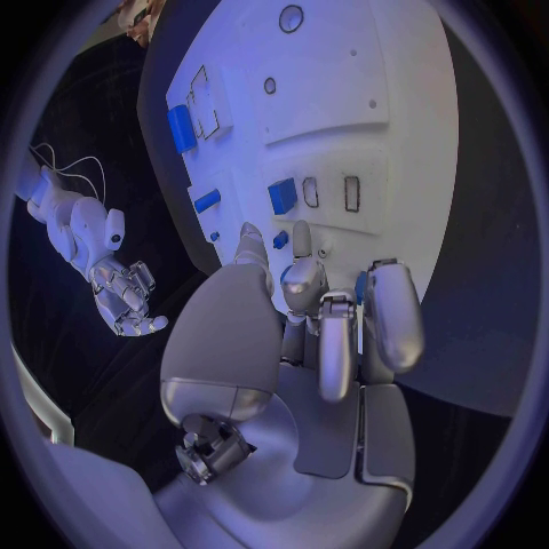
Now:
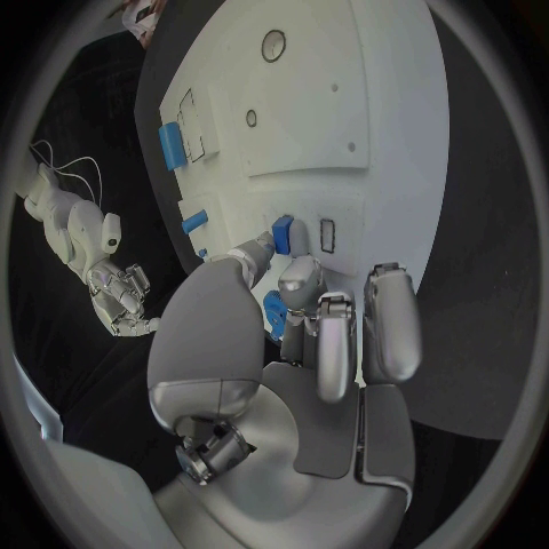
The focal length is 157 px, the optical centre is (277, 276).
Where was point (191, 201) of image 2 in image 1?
[202, 183]
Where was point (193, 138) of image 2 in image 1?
[205, 116]
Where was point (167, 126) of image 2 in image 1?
[176, 109]
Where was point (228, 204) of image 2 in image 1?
[243, 178]
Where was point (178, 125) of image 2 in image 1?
[188, 107]
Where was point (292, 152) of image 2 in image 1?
[313, 114]
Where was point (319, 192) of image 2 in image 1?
[342, 151]
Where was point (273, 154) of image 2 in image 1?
[294, 118]
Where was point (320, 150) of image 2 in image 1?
[342, 109]
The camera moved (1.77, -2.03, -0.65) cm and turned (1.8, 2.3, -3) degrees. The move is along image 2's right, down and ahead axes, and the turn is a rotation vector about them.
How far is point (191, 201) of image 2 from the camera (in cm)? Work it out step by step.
Match in image 1: (202, 183)
Lens distortion: too large to triangulate
Depth ~ 23.6 cm
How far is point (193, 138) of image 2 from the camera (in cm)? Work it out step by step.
Match in image 1: (205, 116)
Lens distortion: too large to triangulate
Depth ~ 13.6 cm
